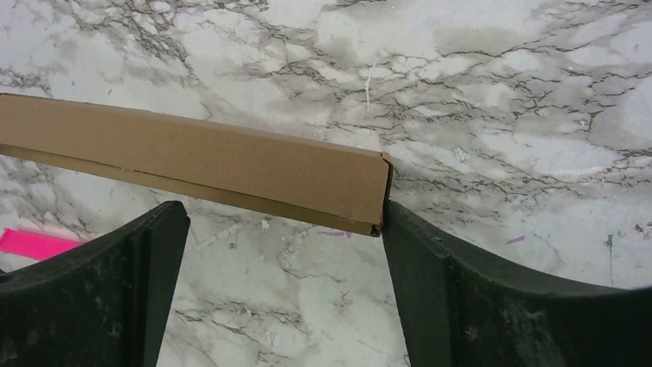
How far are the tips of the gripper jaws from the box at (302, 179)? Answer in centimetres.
roughly 1.7 centimeters
